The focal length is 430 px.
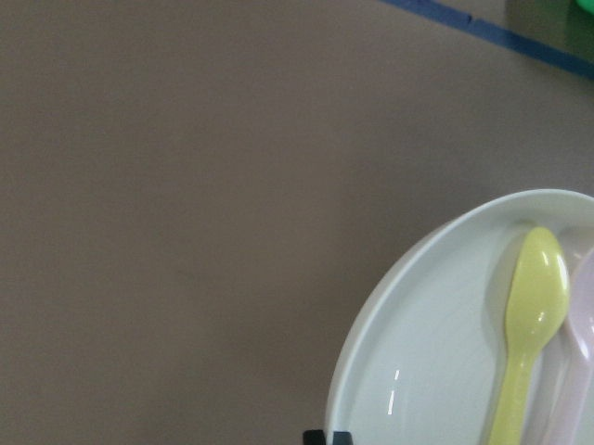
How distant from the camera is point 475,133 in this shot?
0.809 feet

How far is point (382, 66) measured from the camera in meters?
0.226

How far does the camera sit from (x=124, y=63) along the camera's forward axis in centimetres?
19.2

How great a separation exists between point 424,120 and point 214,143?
11.5 cm

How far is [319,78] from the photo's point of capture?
0.218m

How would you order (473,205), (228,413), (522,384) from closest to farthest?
(522,384) → (228,413) → (473,205)

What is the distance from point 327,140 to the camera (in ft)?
0.727

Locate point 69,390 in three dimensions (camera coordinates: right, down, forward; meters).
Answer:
(-0.106, 0.077, 0.199)

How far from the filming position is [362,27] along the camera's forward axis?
8.70 inches

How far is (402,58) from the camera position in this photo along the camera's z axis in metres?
0.229

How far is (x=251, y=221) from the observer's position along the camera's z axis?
21.4 cm

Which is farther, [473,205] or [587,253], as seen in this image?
[473,205]

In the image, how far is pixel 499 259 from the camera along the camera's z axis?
18.1 centimetres

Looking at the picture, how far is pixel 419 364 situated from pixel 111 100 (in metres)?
0.174

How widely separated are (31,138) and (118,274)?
0.229ft

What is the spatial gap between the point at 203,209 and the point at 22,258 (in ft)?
0.266

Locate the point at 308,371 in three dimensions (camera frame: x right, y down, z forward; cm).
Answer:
(0.6, 7.8, 22.8)

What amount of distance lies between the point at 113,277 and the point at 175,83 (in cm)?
9.4

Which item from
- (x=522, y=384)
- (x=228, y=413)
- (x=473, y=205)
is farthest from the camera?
(x=473, y=205)

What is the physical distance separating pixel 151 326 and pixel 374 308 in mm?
111

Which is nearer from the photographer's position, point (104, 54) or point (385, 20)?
point (104, 54)

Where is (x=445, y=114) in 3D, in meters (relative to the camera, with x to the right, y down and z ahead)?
(0.082, -0.061, 0.240)

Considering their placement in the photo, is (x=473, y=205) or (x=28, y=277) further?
(x=473, y=205)
